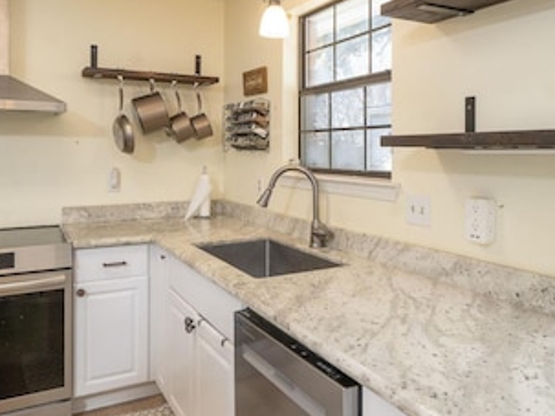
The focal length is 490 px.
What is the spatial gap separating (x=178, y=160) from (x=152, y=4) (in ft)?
3.38

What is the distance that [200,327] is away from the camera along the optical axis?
1948 mm

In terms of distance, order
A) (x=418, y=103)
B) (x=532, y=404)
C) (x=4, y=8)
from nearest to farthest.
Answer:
(x=532, y=404)
(x=418, y=103)
(x=4, y=8)

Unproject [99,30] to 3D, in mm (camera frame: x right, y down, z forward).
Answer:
(-1104, -1114, 2900)

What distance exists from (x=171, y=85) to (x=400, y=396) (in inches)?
103

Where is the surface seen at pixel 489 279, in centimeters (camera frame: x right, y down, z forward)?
(64, 20, 149)

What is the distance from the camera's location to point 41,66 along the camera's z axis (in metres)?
2.79

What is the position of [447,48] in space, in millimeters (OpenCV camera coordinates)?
(580, -547, 1581)

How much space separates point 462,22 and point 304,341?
111 centimetres

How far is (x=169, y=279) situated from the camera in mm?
2389

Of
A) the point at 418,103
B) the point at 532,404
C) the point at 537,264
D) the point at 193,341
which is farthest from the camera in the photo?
the point at 193,341

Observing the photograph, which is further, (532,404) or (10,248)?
(10,248)

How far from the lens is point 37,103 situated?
236 centimetres

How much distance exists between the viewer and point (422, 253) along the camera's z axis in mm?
1729

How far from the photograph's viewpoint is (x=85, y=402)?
262 cm

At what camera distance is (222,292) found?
1.74 m

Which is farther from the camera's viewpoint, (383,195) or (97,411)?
(97,411)

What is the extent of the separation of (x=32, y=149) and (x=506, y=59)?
2560 mm

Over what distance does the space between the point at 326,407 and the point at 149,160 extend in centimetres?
231

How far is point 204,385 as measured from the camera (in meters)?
1.94

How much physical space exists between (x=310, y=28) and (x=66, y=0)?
1.51m

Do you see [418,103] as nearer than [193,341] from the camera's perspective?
Yes

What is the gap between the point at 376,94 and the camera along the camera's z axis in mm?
2070
